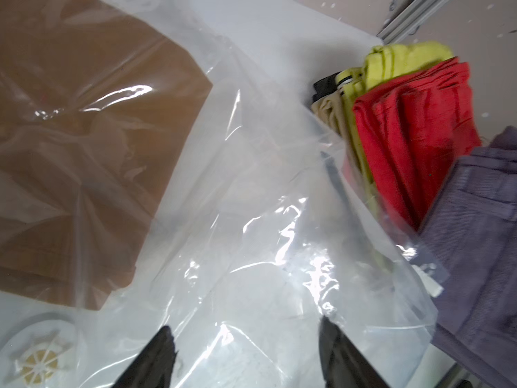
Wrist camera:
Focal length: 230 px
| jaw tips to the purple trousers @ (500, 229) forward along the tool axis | 13.0 cm |
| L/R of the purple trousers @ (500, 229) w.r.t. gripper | right |
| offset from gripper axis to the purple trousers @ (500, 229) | right: 25.1 cm, then down: 3.8 cm |
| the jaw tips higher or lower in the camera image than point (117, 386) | higher |
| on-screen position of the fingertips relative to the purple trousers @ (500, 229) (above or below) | below |
